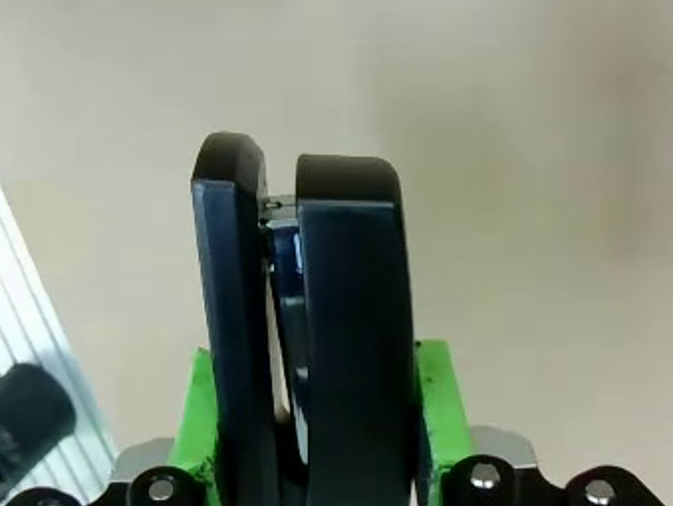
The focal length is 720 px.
Work out how far the surface at (249, 44) is from the camera's viewpoint. I need it in cm. Round it. -> around 26 cm
Work out how far the surface at (493, 151) is from the camera's viewpoint. I need it in cm. Round it. -> around 25 cm
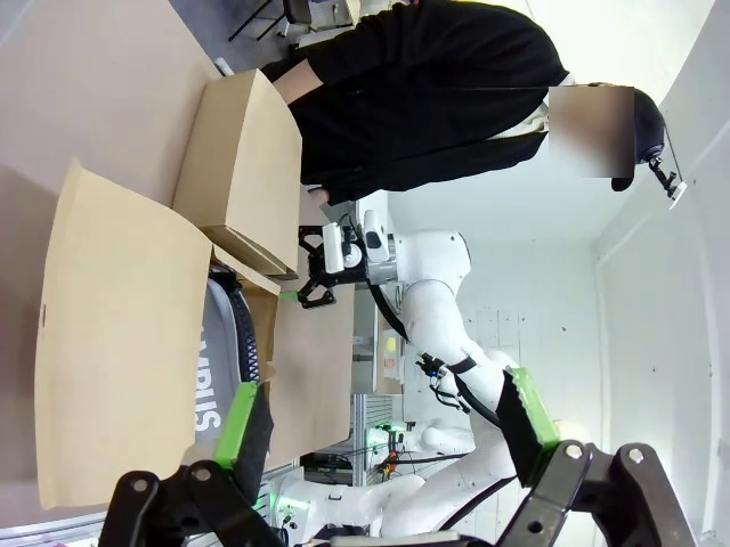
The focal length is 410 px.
Work out how far the surface at (694, 163) is from the camera's viewpoint. I need it in cm. Round it. -> around 196 cm
Work out how far the surface at (697, 270) is from the camera's viewpoint. I need it in cm. Round it. -> around 203 cm
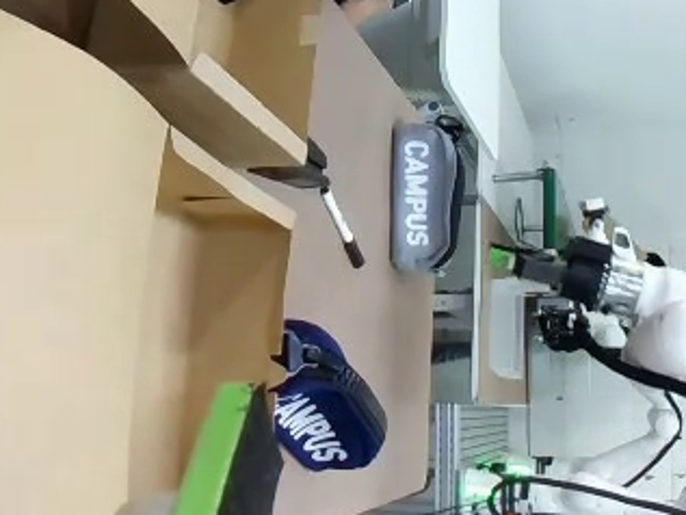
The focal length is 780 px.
Work out how far the surface at (613, 176) is from the camera's viewpoint. I need it in cm. Round it. -> around 359 cm
Work out how far the surface at (31, 152) is from the camera's viewpoint. I need it in cm. Round it. -> around 33 cm
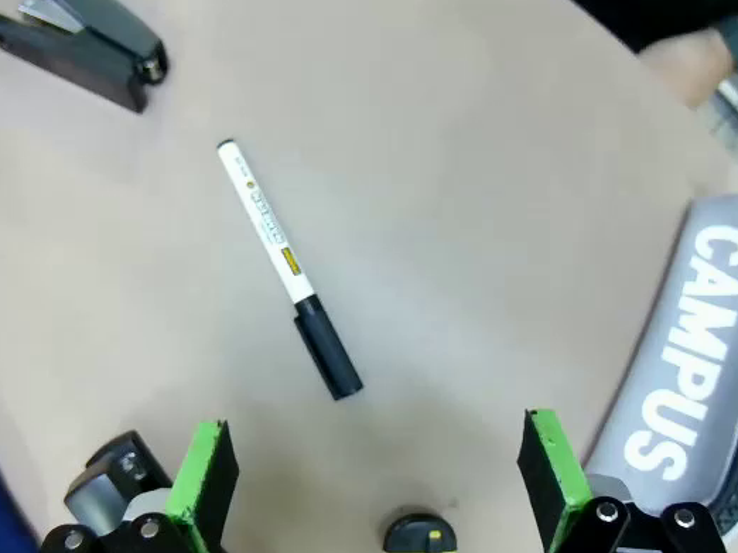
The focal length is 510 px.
Work out how far the surface at (280, 262) is from the camera's viewpoint. I need it in cm. Round it. -> around 24 cm
Work out how far the surface at (341, 201) is from the camera's viewpoint. I need it in cm. Round it. -> around 26 cm
